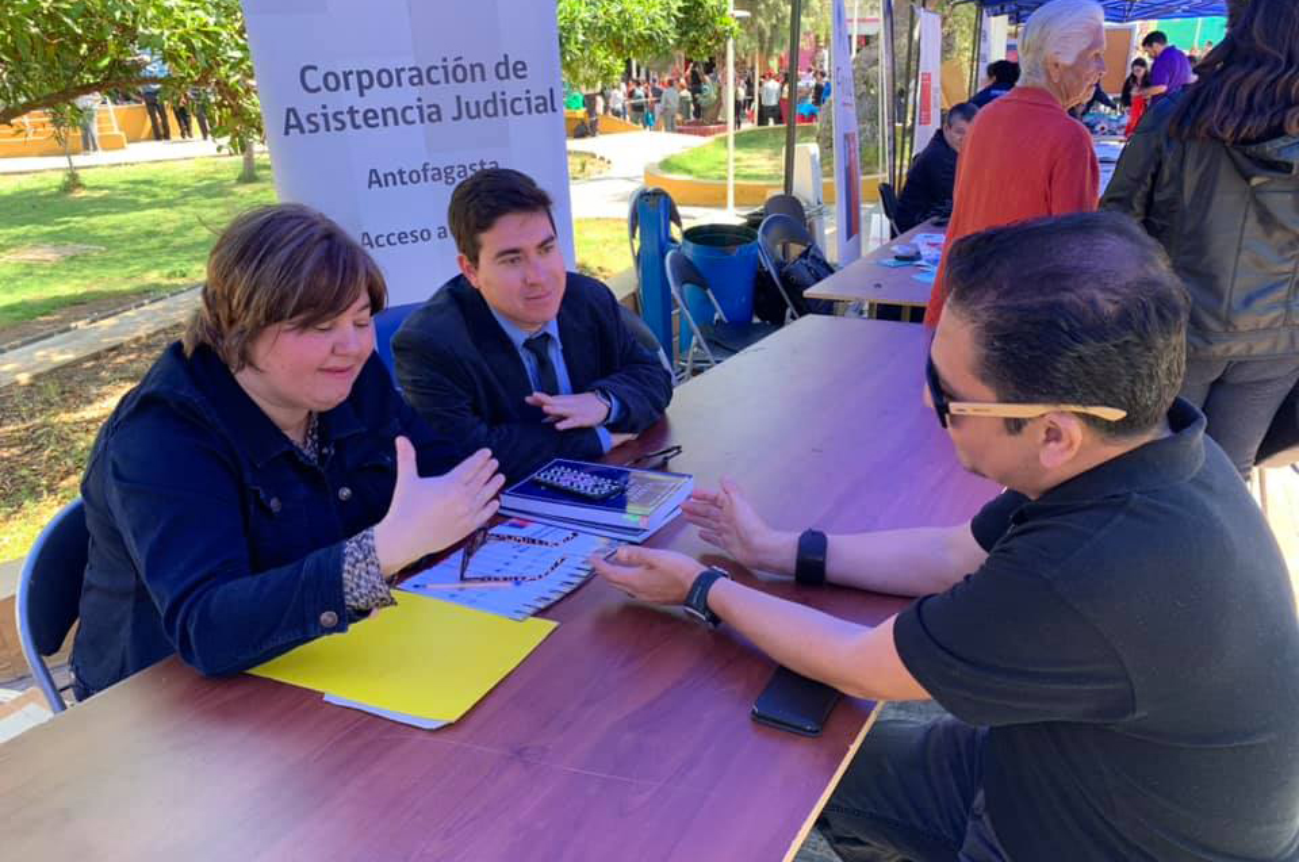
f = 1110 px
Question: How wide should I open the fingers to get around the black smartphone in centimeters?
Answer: 6.9 cm

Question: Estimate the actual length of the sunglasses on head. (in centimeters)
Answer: 15.8 cm

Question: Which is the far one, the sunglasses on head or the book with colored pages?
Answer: The book with colored pages

